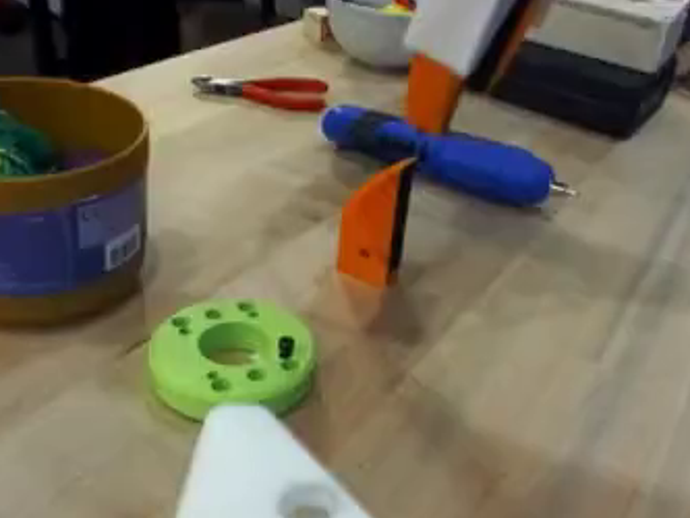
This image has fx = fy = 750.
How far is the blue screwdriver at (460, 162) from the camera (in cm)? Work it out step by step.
Actual size ≈ 22.6 cm
Opposite edges: (322, 128), (573, 191)
Apparent size = √((573 − 322)² + (191 − 128)²) = 259 px
Depth = focal length × actual size ÷ apparent size = 750 × 22.6 ÷ 259 = 65.4 cm
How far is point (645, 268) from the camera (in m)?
0.571
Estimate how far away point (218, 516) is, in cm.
12.8
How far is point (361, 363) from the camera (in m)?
0.439
